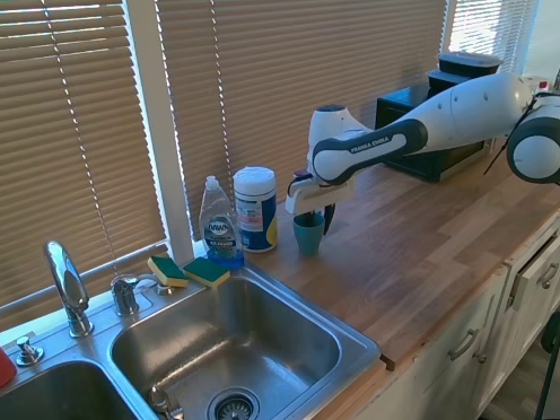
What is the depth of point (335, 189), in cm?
114.0
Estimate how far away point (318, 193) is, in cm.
111.4
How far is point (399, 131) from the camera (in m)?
0.830
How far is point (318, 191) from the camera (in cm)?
111.0
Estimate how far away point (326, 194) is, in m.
1.129
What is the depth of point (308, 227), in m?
1.162
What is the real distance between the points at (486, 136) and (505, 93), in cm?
8.3
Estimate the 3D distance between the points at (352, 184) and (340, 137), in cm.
23.4
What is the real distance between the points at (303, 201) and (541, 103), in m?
0.536
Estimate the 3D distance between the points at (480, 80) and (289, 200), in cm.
49.0
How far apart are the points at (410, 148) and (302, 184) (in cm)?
31.5
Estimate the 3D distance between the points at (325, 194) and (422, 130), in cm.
36.1
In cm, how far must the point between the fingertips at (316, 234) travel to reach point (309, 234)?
4.0
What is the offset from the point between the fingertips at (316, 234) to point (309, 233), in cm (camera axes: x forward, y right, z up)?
-3.7, -1.9, 0.4
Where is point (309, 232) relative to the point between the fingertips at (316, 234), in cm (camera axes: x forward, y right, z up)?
-3.9, -2.0, 0.7
